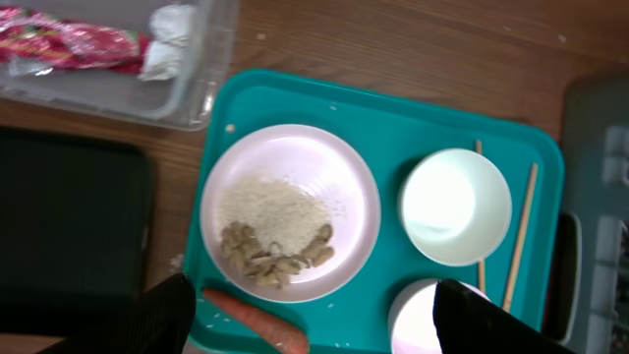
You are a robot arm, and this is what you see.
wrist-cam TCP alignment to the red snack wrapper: Left: 23.1 cm, then up: 5.4 cm.
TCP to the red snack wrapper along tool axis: 25.2 cm.
